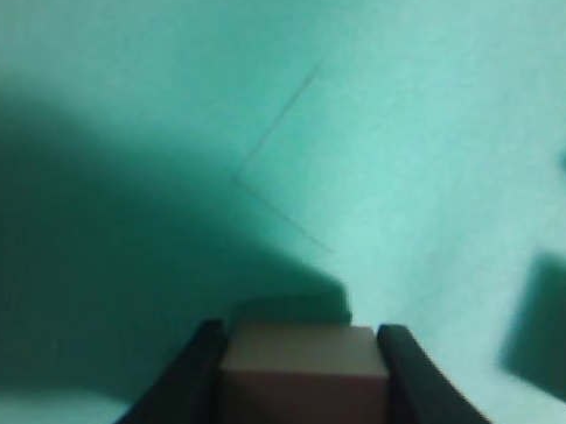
Report the depth value at the surface at (405, 204). Reply in plain English. The estimated depth of the surface at (405, 204) from the camera is 129 mm.
Report the depth value at the surface at (340, 112). Reply in plain English. The estimated depth of the surface at (340, 112) from the camera is 124 mm.
Report the depth value at the surface at (500, 198). Reply in plain English. The estimated depth of the surface at (500, 198) from the camera is 132 mm.
Report the depth value at the surface at (476, 400). Reply in plain English. The estimated depth of the surface at (476, 400) from the camera is 139 mm.
Report the depth value at the surface at (146, 275). Reply in plain English. The estimated depth of the surface at (146, 275) from the camera is 124 mm.
Report the depth value at the surface at (512, 50). Reply in plain English. The estimated depth of the surface at (512, 50) from the camera is 127 mm.
Let me know the depth of the surface at (133, 35). Reply in plain English. In this image, the depth of the surface at (133, 35) is roughly 116 mm.
What's the straight distance from the surface at (133, 35) over to the surface at (405, 204)? Reply in plain English. The surface at (133, 35) and the surface at (405, 204) are 68 mm apart.
